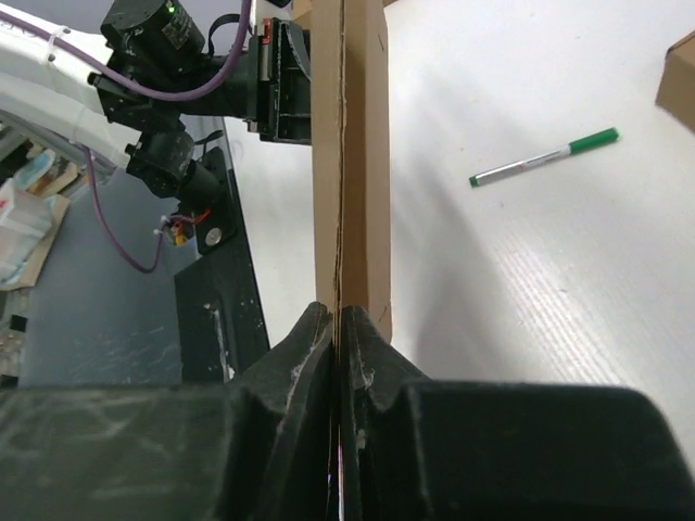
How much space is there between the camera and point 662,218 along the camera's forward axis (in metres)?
0.357

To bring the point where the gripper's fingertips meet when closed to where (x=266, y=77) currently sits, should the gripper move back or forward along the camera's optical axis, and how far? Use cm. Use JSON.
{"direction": "forward", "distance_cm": 20.8}

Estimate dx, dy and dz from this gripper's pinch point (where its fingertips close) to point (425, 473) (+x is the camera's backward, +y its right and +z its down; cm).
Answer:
(11.8, 0.9, -0.2)

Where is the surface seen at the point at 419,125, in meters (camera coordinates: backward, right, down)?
(-0.528, 0.093, -0.164)

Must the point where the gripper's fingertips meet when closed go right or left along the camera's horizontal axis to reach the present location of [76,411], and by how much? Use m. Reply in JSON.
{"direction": "left", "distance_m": 0.018}

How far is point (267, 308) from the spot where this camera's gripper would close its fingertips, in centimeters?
39.2

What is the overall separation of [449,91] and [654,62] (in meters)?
0.209

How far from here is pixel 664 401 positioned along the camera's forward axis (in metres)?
0.309

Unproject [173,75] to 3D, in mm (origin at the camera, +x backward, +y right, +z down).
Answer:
(-383, -156, -165)

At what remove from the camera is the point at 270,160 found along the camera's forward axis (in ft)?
2.108

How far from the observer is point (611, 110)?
41.8cm

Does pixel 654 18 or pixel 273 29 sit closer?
pixel 273 29

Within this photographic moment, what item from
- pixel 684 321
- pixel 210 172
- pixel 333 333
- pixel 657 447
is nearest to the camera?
pixel 657 447

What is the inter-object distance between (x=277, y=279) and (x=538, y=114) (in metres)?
0.354

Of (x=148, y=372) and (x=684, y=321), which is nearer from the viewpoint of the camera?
(x=684, y=321)

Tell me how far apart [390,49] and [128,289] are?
0.547 meters

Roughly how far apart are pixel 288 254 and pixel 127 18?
0.978 ft

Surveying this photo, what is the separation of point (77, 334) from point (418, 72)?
671 mm

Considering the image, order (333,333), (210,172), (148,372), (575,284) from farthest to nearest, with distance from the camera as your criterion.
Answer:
(210,172)
(148,372)
(575,284)
(333,333)

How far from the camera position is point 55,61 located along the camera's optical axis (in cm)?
40.1

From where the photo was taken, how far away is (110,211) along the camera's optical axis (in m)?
0.811

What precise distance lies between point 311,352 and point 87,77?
0.434m

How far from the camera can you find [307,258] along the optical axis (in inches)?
20.80

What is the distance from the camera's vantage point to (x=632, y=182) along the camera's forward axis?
0.381m

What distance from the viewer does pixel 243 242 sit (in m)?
0.592

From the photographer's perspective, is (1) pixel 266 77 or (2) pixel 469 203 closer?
(1) pixel 266 77

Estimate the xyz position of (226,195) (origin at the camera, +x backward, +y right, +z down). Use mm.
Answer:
(-644, -179, -93)
